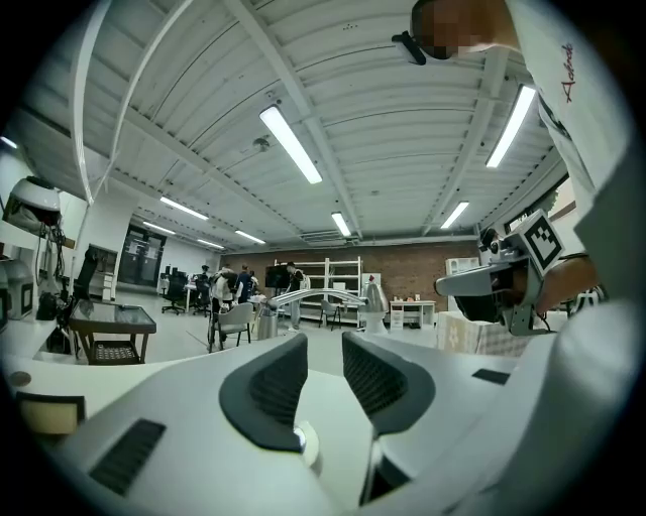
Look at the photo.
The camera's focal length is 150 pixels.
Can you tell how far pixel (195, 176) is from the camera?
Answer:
Roughly 2.24 m.
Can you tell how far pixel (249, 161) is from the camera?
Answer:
Roughly 2.09 m.
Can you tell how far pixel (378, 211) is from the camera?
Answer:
Roughly 3.49 m.
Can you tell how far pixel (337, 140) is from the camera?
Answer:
Roughly 1.71 m.
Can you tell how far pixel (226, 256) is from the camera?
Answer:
Roughly 6.15 m.
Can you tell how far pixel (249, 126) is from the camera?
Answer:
Roughly 1.47 m.
